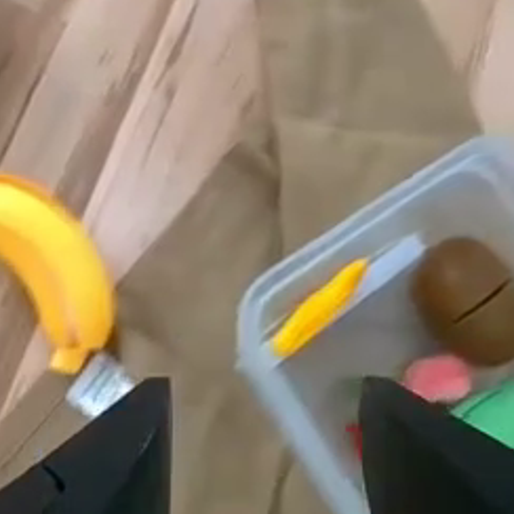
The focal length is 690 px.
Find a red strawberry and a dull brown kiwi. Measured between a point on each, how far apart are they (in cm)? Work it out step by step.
Red strawberry: at (439, 378), depth ≈ 33.1 cm
Dull brown kiwi: at (477, 298), depth ≈ 32.2 cm
Gap in the image plane ≈ 4.2 cm
Depth gap = 33.1 - 32.2 = 0.9 cm
Distance = √(gap in the image plane² + depth gap²) = √(4.2² + 0.9²) = 4.3 cm
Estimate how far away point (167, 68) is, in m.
0.355
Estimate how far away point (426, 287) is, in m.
0.335
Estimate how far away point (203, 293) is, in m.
0.334
